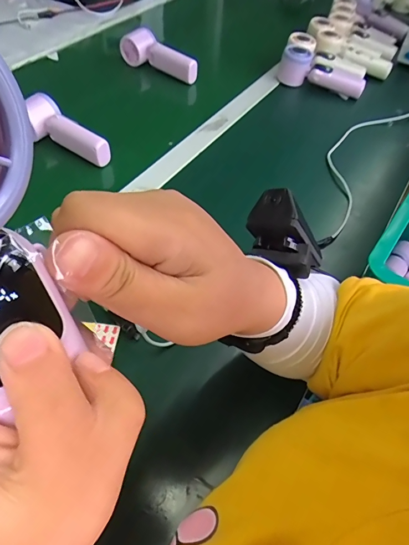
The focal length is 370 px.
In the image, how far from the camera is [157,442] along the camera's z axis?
17.99 inches

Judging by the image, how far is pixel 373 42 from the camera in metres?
0.847

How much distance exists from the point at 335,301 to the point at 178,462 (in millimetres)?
293

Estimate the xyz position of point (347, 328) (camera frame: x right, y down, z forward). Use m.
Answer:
(0.105, 0.041, 0.273)

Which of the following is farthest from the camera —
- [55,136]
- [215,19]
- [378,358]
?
[215,19]

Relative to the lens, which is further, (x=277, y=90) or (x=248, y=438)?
(x=277, y=90)

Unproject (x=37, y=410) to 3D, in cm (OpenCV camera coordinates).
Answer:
(-4.6, 3.8, 10.3)

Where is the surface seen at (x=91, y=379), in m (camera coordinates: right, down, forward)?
(-0.038, 0.036, 0.124)

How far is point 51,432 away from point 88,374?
0.023 metres

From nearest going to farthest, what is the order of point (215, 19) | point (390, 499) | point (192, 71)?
point (390, 499) < point (192, 71) < point (215, 19)

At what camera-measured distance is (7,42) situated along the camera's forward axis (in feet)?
2.545

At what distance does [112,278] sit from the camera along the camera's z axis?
0.130 m

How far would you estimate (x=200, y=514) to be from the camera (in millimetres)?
253

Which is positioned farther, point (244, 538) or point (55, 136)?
point (55, 136)

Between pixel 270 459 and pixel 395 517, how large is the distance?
87mm

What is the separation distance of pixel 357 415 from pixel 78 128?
515 mm

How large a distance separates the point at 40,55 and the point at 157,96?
250 millimetres

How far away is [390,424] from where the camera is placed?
0.208m

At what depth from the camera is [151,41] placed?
0.744 metres

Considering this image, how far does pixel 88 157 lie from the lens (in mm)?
557

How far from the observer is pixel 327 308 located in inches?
11.24

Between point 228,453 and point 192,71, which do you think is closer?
point 228,453

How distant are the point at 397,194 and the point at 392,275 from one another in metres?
0.285
